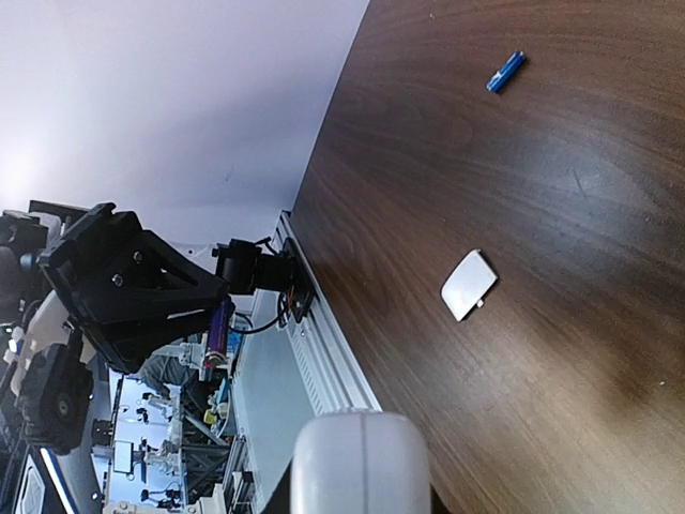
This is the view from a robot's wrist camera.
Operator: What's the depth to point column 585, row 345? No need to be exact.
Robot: about 0.18 m
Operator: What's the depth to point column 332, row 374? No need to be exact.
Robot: about 0.45 m
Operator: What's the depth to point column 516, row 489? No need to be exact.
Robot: about 0.19 m
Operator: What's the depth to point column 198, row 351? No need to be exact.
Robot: about 1.39 m
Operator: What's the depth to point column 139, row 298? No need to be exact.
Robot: about 0.17 m
